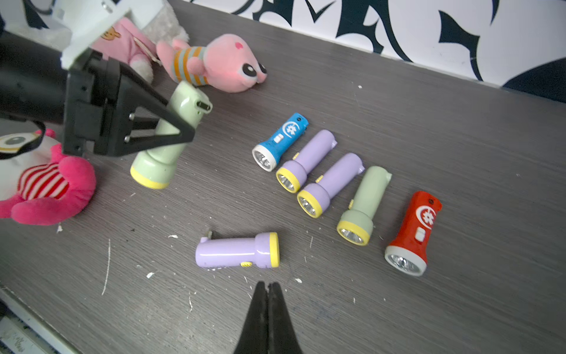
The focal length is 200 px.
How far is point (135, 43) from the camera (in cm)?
42.2
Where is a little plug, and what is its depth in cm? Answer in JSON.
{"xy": [209, 234], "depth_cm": 32.2}
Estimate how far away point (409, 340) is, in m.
0.259
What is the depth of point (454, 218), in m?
0.313
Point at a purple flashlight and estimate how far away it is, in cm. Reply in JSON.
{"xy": [235, 252], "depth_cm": 27.8}
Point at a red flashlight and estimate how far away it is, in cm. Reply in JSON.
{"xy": [413, 233], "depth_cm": 27.1}
